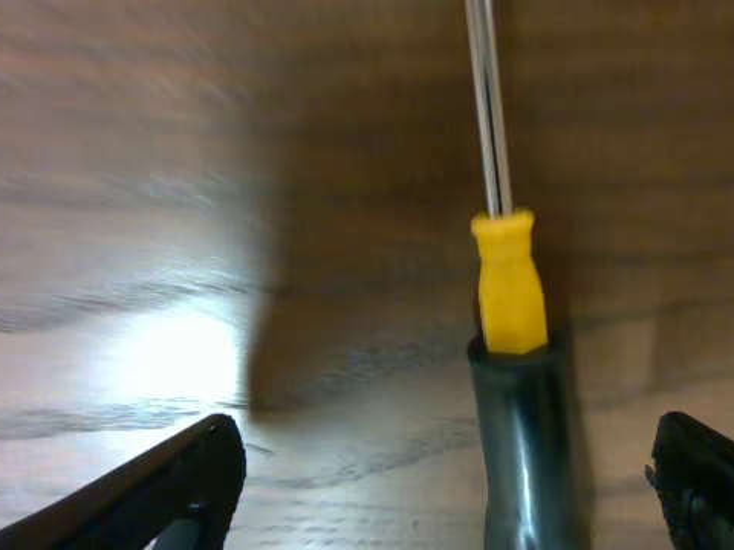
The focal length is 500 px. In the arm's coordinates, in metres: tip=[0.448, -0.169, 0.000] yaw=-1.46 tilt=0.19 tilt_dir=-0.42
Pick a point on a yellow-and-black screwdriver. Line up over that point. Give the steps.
Yellow-and-black screwdriver: pixel (516, 353)
Going straight down, the gripper lands at: (433, 421)
Error right in the picture ≈ 0.015 m
Error up in the picture ≈ 0.020 m
Picture right, in the arm's axes = (cos(yaw), sin(yaw)) = (cos(-1.46), sin(-1.46)) = (0.111, -0.994)
Picture up, in the arm's axes = (-sin(yaw), cos(yaw)) = (0.994, 0.111)
Move = error right * picture right + error up * picture up = 0.015 * (0.111, -0.994) + 0.020 * (0.994, 0.111) = (0.022, -0.013) m
Goal = tip + move = (0.448, -0.169) + (0.022, -0.013) = (0.470, -0.182) m
Distance to move = sqrt(0.022^2 + (-0.013)^2) = 0.026 m
Lined up to begin with (within 0.02 m)? 0.026 >= 0.02, so no
